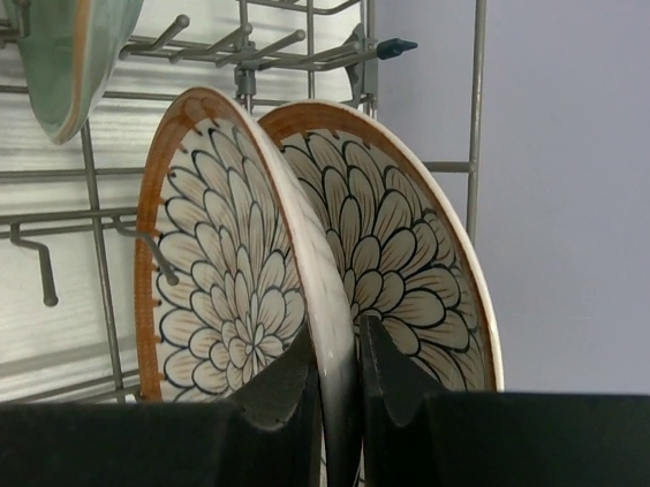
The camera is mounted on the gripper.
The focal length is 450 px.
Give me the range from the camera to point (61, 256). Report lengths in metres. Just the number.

0.256

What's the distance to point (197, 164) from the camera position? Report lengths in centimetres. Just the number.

22.2

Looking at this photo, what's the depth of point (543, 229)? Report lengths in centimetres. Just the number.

30.1

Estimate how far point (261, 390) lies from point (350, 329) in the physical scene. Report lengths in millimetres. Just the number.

41

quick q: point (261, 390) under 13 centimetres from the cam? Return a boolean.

true

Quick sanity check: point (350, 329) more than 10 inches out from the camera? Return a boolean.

false

